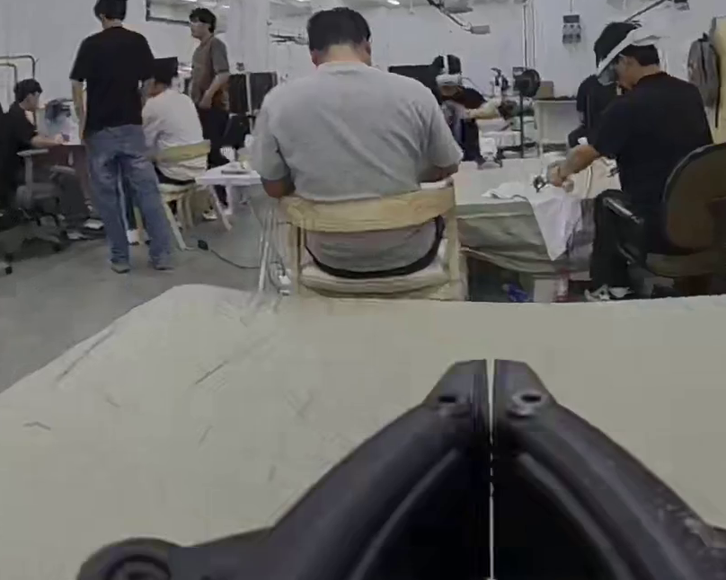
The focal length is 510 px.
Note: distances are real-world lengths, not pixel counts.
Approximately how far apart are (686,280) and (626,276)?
0.897 feet

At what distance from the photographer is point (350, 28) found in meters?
1.453

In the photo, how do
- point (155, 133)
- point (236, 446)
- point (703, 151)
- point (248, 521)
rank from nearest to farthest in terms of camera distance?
point (248, 521), point (236, 446), point (703, 151), point (155, 133)

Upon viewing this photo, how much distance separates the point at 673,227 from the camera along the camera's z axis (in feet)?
4.759

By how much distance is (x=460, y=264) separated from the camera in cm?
168.2

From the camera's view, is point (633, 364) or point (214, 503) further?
point (633, 364)

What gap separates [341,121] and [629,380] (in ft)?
3.243

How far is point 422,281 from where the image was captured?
5.312 ft

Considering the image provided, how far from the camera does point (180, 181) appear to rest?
12.619ft

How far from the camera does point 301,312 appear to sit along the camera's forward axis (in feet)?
4.329

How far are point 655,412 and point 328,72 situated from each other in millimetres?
1207

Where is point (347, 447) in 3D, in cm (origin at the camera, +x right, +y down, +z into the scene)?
(-3.3, 25.5, 82.3)

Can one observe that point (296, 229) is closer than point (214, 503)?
No

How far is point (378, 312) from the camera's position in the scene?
128.3 cm

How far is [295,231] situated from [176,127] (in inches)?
108.63

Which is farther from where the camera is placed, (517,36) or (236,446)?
(517,36)

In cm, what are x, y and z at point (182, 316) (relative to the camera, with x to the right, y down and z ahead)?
(-47.9, 8.8, 134.6)

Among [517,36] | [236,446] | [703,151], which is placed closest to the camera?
[236,446]

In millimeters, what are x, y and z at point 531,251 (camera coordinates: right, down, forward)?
(765, -160, 2254)

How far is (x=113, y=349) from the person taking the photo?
1.171 metres

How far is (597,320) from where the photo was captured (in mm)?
1078

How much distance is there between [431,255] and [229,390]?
0.853 m

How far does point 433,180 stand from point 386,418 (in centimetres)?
83.5
